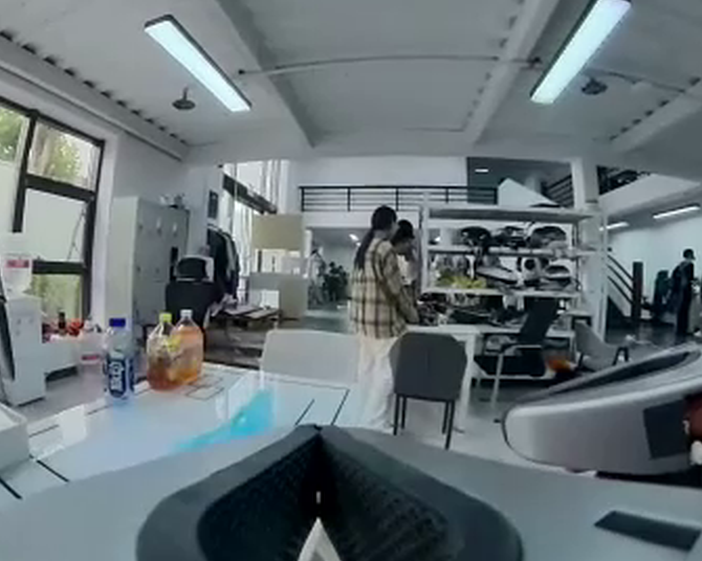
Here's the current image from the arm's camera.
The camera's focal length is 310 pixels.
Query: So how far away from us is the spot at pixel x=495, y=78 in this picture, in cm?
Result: 233.2 cm
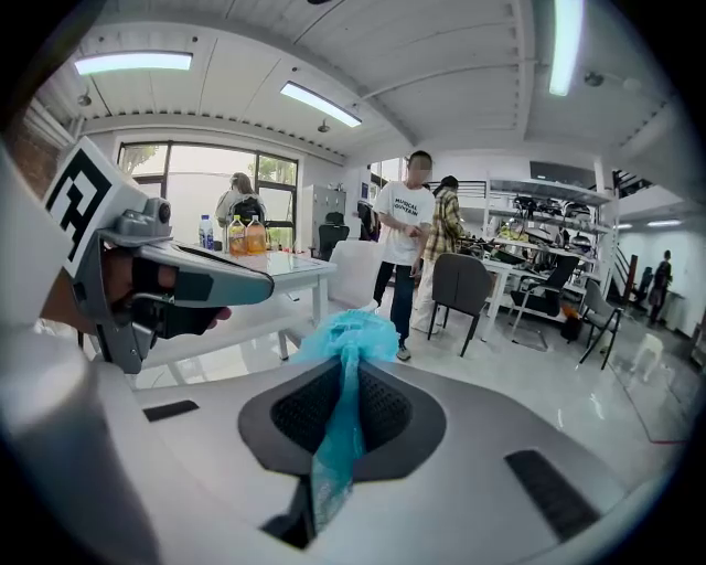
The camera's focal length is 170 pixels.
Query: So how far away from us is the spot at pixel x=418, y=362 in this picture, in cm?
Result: 113.3 cm
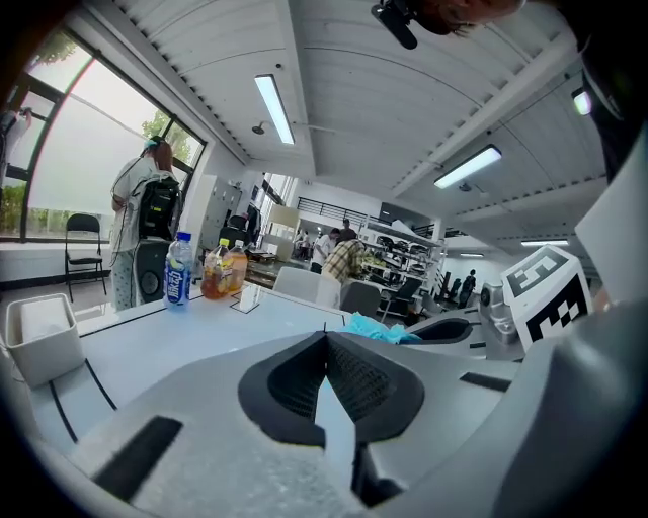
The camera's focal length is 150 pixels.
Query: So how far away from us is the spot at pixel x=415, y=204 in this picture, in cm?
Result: 338.7 cm
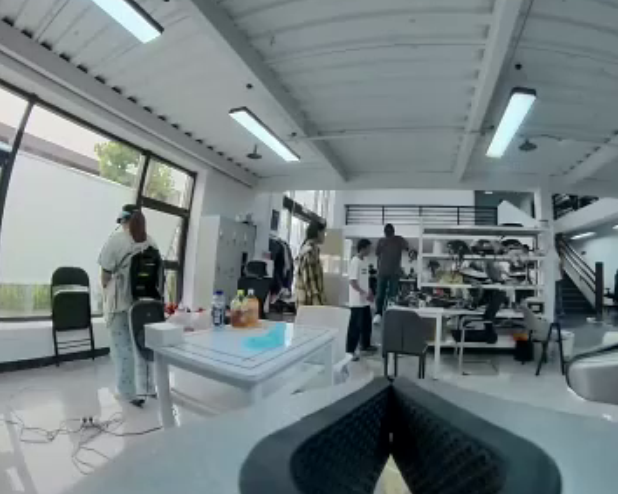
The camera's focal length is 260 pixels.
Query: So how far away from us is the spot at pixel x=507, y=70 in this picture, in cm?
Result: 156.3 cm
